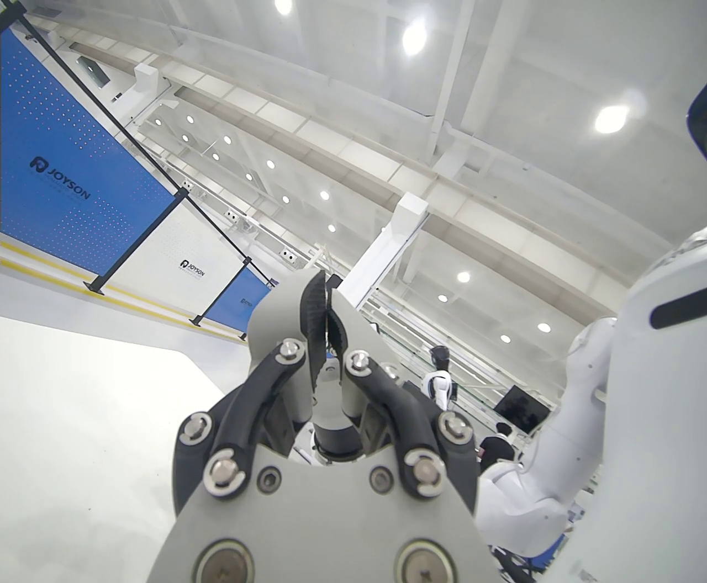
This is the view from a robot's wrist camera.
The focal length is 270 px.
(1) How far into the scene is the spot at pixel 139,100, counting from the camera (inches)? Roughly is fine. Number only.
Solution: 229
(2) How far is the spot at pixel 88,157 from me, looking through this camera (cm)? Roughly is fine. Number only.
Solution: 162
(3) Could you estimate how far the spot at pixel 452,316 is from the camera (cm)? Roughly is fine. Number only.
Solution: 637
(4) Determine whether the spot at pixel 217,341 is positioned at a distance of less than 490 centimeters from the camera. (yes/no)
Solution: Yes
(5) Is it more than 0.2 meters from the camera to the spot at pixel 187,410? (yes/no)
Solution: Yes
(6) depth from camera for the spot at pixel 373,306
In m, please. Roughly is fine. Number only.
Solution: 6.65
